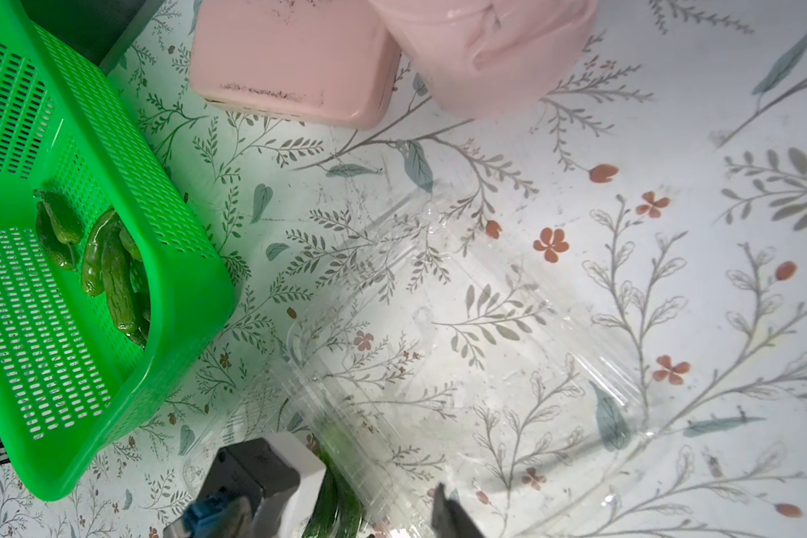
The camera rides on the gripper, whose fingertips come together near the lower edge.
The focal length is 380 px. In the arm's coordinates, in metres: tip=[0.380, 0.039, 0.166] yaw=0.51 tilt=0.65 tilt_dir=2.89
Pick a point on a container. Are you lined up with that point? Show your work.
Container: pixel (497, 354)
Where the gripper would land, going straight down: (475, 387)
Offset right in the picture: about 0.013 m
Offset up in the picture: about 0.020 m
Picture right, in the arm's axes = (cos(yaw), sin(yaw)) = (cos(0.51), sin(0.51)) = (0.873, 0.488)
Picture up, in the arm's axes = (-sin(yaw), cos(yaw)) = (-0.488, 0.873)
Move = offset right * picture right + offset up * picture up = 0.013 * (0.873, 0.488) + 0.020 * (-0.488, 0.873) = (0.002, 0.024) m
Goal = tip + move = (0.380, 0.039) + (0.002, 0.024) = (0.382, 0.063) m
Length of the move = sqrt(0.002^2 + 0.024^2) = 0.024 m
Lined up (within 0.02 m)? 0.024 >= 0.02, so no
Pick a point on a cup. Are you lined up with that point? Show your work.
Cup: pixel (487, 41)
Where the gripper would land, going straight down: (475, 387)
Offset right in the picture: about 0.017 m
Offset up in the picture: about 0.144 m
Picture right, in the arm's axes = (cos(yaw), sin(yaw)) = (cos(0.51), sin(0.51)) = (0.873, 0.488)
Picture up, in the arm's axes = (-sin(yaw), cos(yaw)) = (-0.488, 0.873)
Move = offset right * picture right + offset up * picture up = 0.017 * (0.873, 0.488) + 0.144 * (-0.488, 0.873) = (-0.055, 0.134) m
Goal = tip + move = (0.380, 0.039) + (-0.055, 0.134) = (0.325, 0.173) m
Length of the move = sqrt((-0.055)^2 + 0.134^2) = 0.145 m
Lined up (within 0.02 m)? 0.145 >= 0.02, so no
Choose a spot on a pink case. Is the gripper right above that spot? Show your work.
Pink case: pixel (292, 54)
Where the gripper would land, going straight down: (475, 387)
Offset right in the picture: about -0.112 m
Offset up in the picture: about 0.198 m
Picture right, in the arm's axes = (cos(yaw), sin(yaw)) = (cos(0.51), sin(0.51)) = (0.873, 0.488)
Picture up, in the arm's axes = (-sin(yaw), cos(yaw)) = (-0.488, 0.873)
Move = offset right * picture right + offset up * picture up = -0.112 * (0.873, 0.488) + 0.198 * (-0.488, 0.873) = (-0.194, 0.118) m
Goal = tip + move = (0.380, 0.039) + (-0.194, 0.118) = (0.186, 0.157) m
Length of the move = sqrt((-0.194)^2 + 0.118^2) = 0.227 m
Lined up (within 0.02 m)? 0.227 >= 0.02, so no
